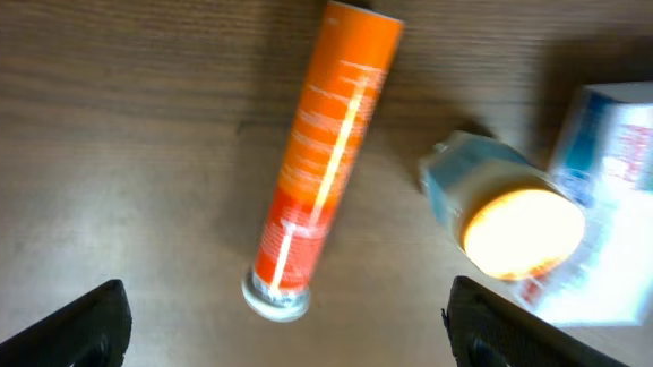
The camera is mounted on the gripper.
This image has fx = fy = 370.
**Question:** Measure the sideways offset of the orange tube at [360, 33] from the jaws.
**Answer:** 2.3 centimetres to the right.

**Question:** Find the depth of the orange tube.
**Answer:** Approx. 11.9 centimetres.

